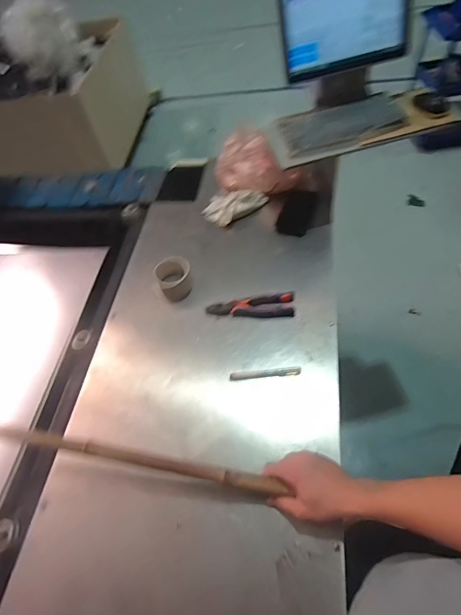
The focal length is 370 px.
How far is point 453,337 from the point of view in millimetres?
1630

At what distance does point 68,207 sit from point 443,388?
155.3 centimetres

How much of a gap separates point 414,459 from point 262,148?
108.9 centimetres

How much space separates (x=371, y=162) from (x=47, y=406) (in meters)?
2.139

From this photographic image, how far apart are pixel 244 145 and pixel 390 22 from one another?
1.341 feet

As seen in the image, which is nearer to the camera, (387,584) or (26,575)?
(387,584)

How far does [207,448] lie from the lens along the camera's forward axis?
67.1cm

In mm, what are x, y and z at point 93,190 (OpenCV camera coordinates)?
(-401, -344, 1088)

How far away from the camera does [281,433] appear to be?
673 mm

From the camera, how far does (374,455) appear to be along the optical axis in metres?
1.331

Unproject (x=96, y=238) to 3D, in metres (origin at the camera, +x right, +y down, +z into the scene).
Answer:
(-0.371, -0.191, 1.025)

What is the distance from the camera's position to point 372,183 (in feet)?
7.256

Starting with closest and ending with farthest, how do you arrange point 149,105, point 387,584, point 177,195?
point 387,584
point 177,195
point 149,105

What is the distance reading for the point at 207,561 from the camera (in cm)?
57.4

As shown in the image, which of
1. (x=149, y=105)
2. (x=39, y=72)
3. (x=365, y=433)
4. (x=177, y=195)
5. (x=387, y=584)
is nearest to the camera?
(x=387, y=584)

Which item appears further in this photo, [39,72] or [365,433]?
[39,72]

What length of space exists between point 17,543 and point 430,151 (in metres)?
2.465

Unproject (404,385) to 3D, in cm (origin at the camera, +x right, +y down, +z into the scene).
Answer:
(73.2, 32.8, 156.4)

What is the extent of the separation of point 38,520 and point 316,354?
0.571 metres

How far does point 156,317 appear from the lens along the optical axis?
809mm

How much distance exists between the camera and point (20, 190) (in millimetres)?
1060

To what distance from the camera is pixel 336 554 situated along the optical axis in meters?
0.548
